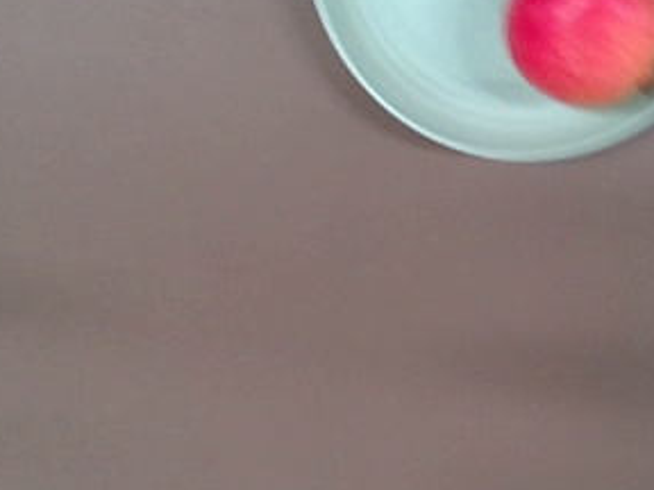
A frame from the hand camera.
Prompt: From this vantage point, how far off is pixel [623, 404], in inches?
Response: 20.6 inches

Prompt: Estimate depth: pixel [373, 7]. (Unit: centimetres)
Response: 46.9 centimetres

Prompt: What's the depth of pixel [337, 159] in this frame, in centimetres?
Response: 50.2 centimetres

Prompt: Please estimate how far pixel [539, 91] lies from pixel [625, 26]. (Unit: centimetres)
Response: 7.6 centimetres

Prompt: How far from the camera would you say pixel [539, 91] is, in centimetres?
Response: 47.5 centimetres

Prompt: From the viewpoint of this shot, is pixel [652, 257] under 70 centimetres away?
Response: yep

